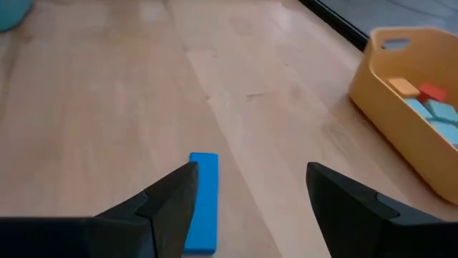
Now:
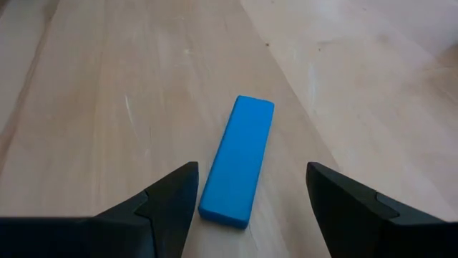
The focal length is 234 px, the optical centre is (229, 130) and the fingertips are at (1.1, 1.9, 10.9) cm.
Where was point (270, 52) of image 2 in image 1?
[209, 105]
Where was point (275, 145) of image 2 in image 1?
[222, 190]
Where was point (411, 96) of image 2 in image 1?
[310, 140]
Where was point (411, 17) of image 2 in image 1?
[316, 74]
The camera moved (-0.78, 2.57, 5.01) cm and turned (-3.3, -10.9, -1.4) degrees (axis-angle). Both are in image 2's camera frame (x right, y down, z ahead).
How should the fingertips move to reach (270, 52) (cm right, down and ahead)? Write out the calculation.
Match in image 1: (209, 105)
Lens distortion: small
With the camera's turn undone = (209, 105) rotated by (3.3, 10.9, 1.4) degrees = (254, 91)
Parallax in y = 91 − 52 = 39 px
Pixels from centre = 91 − 130 = -39 px
Depth = (focal length × move down − pixels from centre × move ahead) / parallax = (234 × 2.57 − (-39) × 5.01) / 39 = (601.38 − (-195.39)) / 39 = 796.77 / 39 = 20.4 cm
Right of the camera = (x − centre x) × depth / focal length = (270 − 229) × 20.4 / 234 = 3.6 cm
Down from the camera = (y − centre y) × depth / focal length = (52 − 130) × 20.4 / 234 = -6.8 cm
Offset = (right, down, depth) − fingertips = (3.6, -6.8, 20.4) − (1.1, 1.9, 10.9) = (2.5, -8.7, 9.5) cm
If I closed now, would that point be between the fingertips? no
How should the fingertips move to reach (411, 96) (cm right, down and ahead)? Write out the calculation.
Match in image 1: (310, 140)
Lens distortion: small
With the camera's turn undone = (310, 140) rotated by (3.3, 10.9, 1.4) degrees = (364, 130)
Parallax in x = 364 − 411 = -47 px
Pixels from centre = 364 − 229 = 135 px
Depth = (focal length × move right − pixels from centre × move ahead) / parallax = (234 × (-0.78) − 135 × 5.01) / (-47) = (-182.52 − 676.35) / (-47) = -858.87 / (-47) = 18.3 cm
Right of the camera ≈ 14.4 cm
Down from the camera ≈ -2.7 cm
Offset = (right, down, depth) − fingertips = (14.4, -2.7, 18.3) − (1.1, 1.9, 10.9) = (13.3, -4.6, 7.4) cm
If I closed now, would that point be between the fingertips? no
